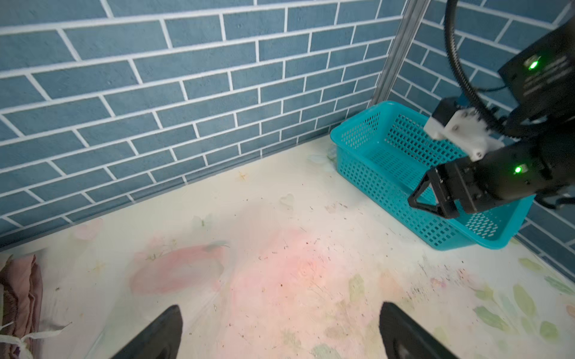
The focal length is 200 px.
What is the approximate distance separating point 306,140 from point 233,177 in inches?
10.48

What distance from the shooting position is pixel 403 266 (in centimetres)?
39.7

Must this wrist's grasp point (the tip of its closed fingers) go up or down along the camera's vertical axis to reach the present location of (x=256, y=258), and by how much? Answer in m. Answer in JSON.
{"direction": "down", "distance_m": 0.066}

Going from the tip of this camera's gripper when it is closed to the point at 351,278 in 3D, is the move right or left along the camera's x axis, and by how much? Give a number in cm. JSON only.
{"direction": "right", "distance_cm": 13.4}

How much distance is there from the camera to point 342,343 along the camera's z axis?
0.319 meters

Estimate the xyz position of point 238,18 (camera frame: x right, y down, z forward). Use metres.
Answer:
(-0.072, -0.283, 0.346)

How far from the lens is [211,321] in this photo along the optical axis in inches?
12.84

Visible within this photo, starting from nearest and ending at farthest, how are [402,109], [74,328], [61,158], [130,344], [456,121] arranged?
1. [130,344]
2. [456,121]
3. [74,328]
4. [61,158]
5. [402,109]

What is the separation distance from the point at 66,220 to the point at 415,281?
71.9 cm

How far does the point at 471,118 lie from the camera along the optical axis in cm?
24.8

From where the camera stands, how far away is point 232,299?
347 mm

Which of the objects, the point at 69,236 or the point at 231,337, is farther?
the point at 69,236

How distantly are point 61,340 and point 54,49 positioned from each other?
1.274 ft

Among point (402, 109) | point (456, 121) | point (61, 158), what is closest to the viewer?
point (456, 121)

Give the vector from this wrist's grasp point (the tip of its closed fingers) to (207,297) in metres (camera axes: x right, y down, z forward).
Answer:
(-0.124, 0.115, 0.252)

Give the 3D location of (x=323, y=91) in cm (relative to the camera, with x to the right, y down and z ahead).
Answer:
(11.9, -26.2, 55.1)

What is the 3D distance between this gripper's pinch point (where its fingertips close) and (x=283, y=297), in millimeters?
285

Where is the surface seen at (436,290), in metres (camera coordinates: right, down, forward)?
(0.291, 0.166, 0.374)

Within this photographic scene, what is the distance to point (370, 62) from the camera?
0.564 metres

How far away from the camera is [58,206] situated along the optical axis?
41.1 cm

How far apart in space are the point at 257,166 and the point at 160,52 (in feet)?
0.941

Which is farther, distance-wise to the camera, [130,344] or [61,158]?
[61,158]

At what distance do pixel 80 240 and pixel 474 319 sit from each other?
0.735 m

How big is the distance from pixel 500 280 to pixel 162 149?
731mm

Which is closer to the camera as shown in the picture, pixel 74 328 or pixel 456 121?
pixel 456 121

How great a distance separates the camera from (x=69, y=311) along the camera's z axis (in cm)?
32.1

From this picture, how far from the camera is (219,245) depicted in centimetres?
40.2
